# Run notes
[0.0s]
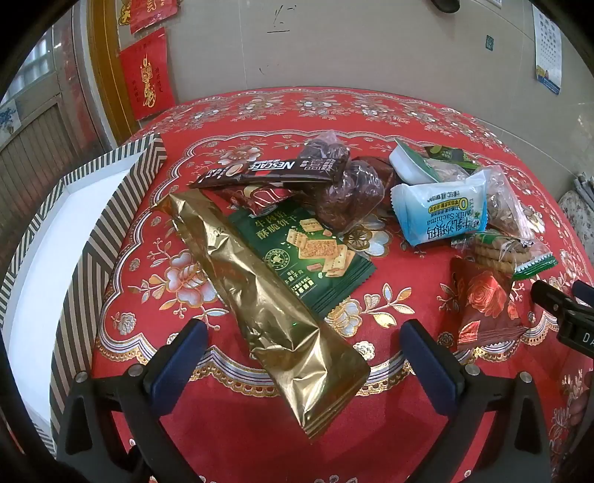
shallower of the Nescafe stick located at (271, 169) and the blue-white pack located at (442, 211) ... The blue-white pack
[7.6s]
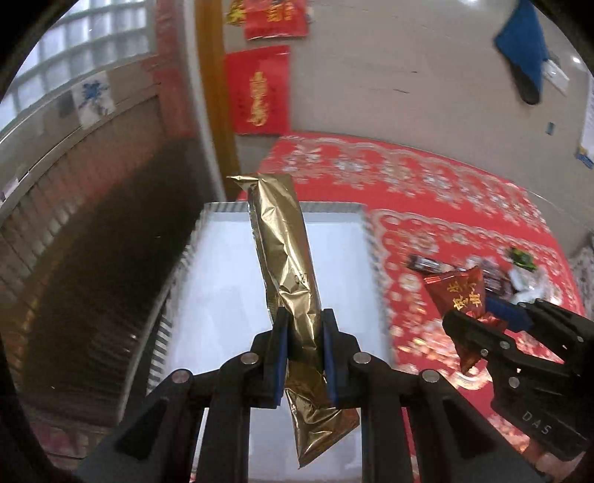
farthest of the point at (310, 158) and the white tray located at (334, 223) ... The point at (310, 158)
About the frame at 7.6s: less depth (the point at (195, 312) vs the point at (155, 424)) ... The point at (155, 424)
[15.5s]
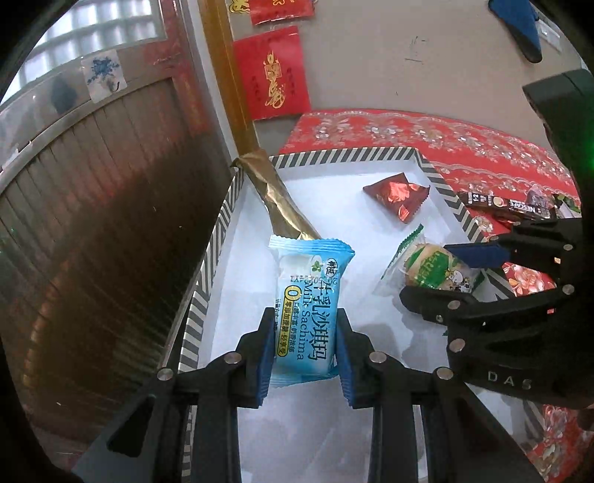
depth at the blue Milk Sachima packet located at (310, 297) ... 11 centimeters
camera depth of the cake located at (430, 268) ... 13 centimeters
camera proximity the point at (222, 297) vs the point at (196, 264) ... The point at (222, 297)
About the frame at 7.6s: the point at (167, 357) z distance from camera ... 19 centimeters
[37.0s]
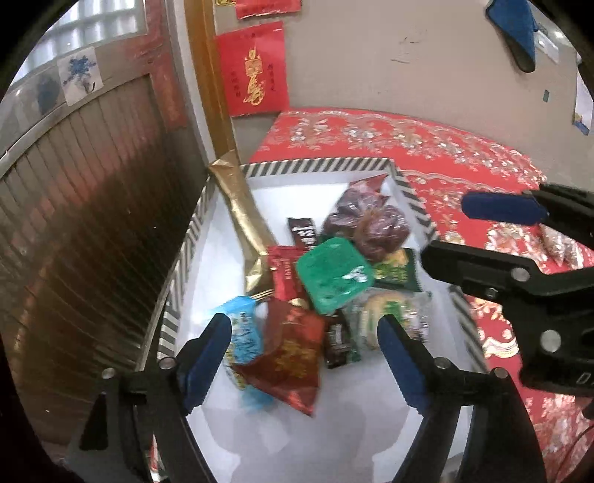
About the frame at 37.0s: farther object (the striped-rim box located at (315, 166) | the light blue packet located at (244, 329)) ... The striped-rim box
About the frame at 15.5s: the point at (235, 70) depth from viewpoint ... 43 centimeters
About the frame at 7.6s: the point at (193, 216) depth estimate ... 58 centimeters
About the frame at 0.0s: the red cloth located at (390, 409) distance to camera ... 9 centimeters
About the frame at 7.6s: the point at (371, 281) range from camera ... 26 centimeters
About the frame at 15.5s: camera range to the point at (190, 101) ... 38 centimeters
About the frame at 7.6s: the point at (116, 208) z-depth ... 31 centimeters
